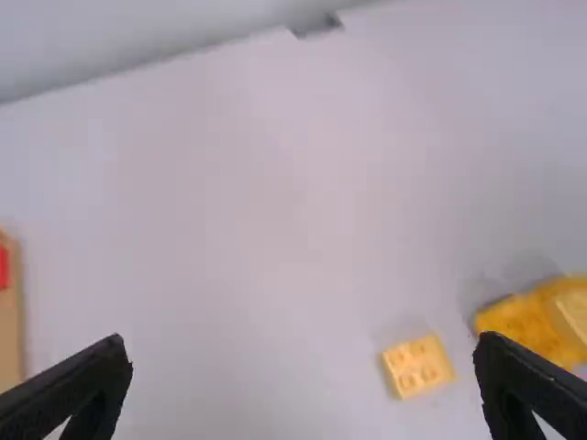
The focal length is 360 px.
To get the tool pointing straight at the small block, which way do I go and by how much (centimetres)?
right 8.0 cm, down 12.1 cm

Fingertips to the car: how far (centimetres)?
22.7 cm

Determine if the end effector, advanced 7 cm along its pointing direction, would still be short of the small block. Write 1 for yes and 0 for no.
1

